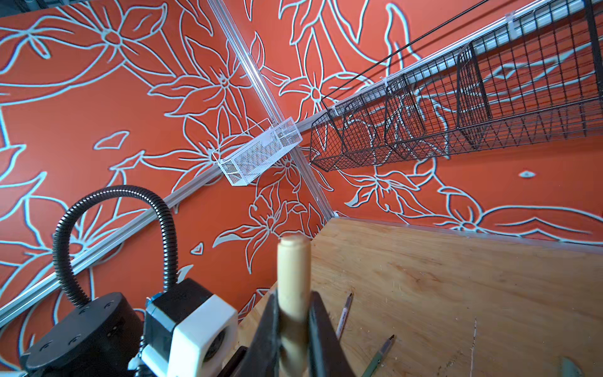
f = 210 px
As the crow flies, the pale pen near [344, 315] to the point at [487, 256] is 33.3cm.
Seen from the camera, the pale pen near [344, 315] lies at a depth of 50.7cm.
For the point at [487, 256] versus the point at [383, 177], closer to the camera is the point at [487, 256].
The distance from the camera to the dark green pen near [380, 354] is 40.3cm.
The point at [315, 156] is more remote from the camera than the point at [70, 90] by 28.6cm.
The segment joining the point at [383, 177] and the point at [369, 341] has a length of 40.2cm.
